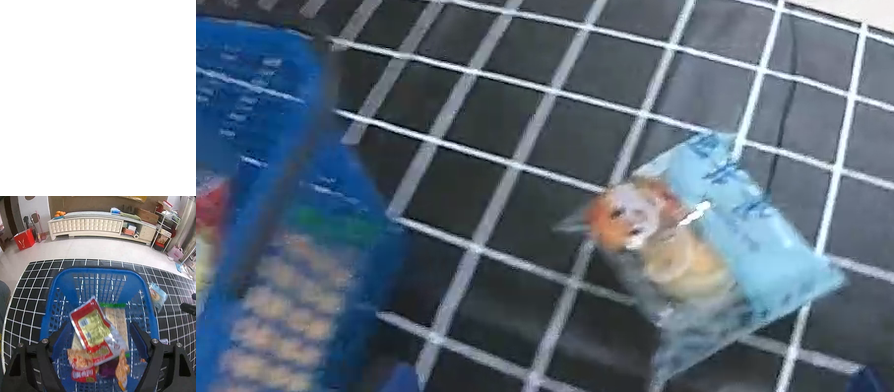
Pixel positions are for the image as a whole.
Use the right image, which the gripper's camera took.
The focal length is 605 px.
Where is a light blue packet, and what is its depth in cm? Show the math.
Location: (710, 261)
Opposite edges: (652, 159), (751, 334)
Size in the image = √((751 - 652)² + (334 - 159)²) = 201 px
Actual size ≈ 8.3 cm
Depth = focal length × actual size / size in the image = 605 × 8.3 / 201 = 25.0 cm
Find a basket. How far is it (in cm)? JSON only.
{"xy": [237, 84], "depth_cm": 23.3}
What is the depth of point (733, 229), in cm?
24.1
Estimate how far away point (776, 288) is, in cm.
23.2
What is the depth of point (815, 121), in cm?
30.3
